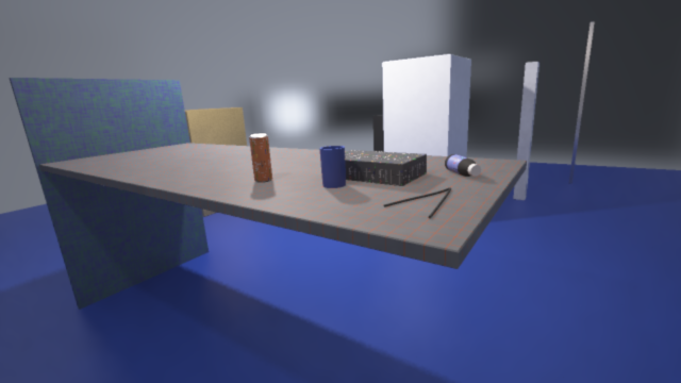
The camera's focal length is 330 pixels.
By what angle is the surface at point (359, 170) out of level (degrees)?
90°
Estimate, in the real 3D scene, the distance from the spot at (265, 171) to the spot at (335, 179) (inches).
9.0 inches
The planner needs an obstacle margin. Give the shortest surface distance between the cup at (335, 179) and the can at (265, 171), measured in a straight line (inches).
6.9 inches
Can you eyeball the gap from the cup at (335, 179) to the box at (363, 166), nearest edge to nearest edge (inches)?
1.2 inches
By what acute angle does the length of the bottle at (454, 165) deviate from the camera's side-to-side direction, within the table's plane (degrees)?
80°
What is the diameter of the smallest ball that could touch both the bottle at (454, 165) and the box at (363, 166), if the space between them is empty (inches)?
2.4 inches
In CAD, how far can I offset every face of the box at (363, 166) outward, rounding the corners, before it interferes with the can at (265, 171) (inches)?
5.9 inches
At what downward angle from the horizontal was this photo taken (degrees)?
15°
